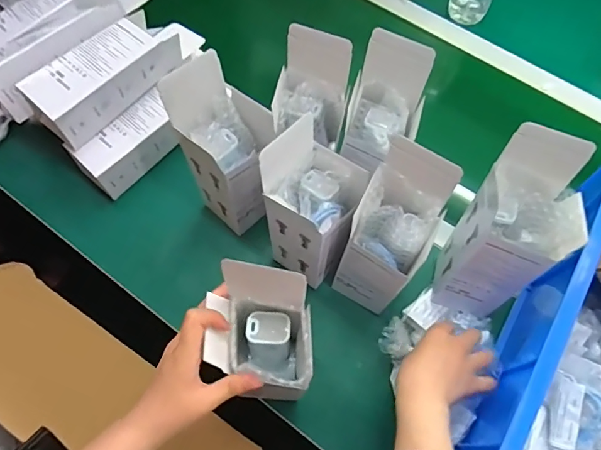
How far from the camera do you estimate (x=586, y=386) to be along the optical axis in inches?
19.16

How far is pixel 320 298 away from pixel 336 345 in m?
0.063

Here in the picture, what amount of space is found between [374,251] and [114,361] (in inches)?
18.07

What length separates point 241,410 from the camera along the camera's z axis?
3.983 feet

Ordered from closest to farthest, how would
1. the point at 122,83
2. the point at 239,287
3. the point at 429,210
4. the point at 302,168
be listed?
the point at 239,287, the point at 429,210, the point at 302,168, the point at 122,83

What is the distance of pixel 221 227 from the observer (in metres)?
0.632

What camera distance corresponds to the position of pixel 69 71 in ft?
1.830

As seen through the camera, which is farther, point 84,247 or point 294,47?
point 84,247

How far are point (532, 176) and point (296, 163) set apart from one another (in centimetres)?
23.5

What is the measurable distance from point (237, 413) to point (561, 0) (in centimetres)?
117.1

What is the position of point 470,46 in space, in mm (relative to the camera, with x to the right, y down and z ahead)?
(300, -315, 812)

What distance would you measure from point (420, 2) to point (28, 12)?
634mm

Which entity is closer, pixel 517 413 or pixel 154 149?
pixel 517 413

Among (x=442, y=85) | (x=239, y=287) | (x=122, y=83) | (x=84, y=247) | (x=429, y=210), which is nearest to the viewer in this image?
(x=239, y=287)

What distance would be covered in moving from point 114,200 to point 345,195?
1.144 feet

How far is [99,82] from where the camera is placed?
55.4cm

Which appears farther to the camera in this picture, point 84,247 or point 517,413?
point 84,247

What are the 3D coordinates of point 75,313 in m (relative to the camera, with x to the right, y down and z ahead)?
(-0.327, 0.129, 0.669)

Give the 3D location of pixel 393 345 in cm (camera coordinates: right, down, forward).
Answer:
(10.6, 13.7, 52.4)

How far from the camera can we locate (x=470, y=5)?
31.13 inches

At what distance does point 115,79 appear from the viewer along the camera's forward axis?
1.861 ft

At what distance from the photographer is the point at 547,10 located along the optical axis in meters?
0.834

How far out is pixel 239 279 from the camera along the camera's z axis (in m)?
0.377
